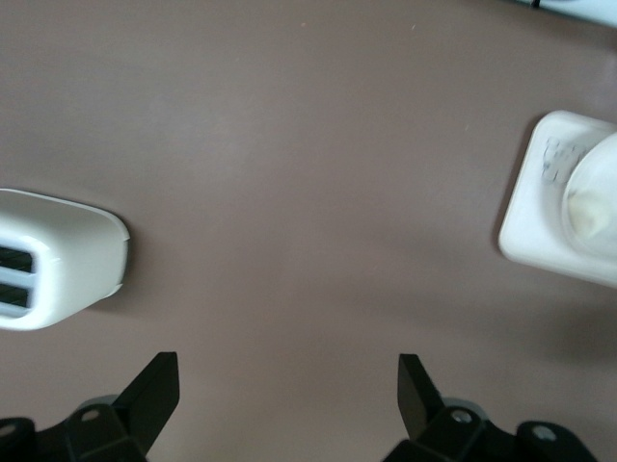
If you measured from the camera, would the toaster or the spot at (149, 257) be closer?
The toaster.
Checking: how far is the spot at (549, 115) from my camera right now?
540 mm.
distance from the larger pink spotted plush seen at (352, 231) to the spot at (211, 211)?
I can't see the larger pink spotted plush here.
